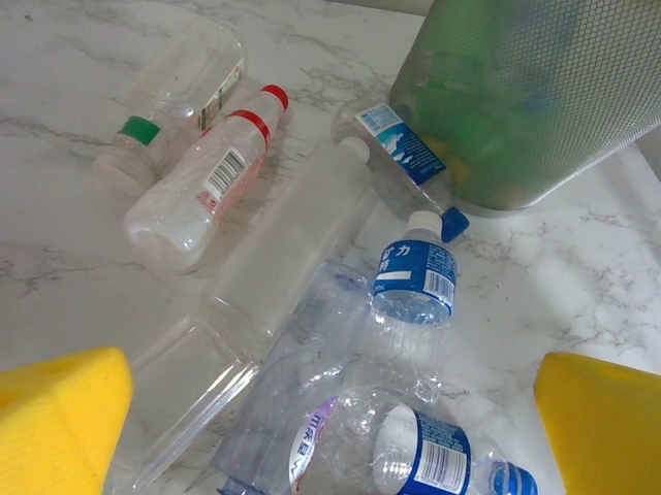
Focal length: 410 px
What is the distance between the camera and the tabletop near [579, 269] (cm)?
44.9 cm

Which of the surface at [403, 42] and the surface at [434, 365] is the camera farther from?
the surface at [403, 42]

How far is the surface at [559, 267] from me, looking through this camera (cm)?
44.0 cm

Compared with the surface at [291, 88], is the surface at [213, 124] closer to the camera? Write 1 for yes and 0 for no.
1

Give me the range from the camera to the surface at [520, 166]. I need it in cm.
35.6 cm

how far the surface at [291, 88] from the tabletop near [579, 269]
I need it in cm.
37.6 cm

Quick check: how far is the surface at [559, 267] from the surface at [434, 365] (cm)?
20.6 cm

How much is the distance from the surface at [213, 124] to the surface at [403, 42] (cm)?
32.0 cm

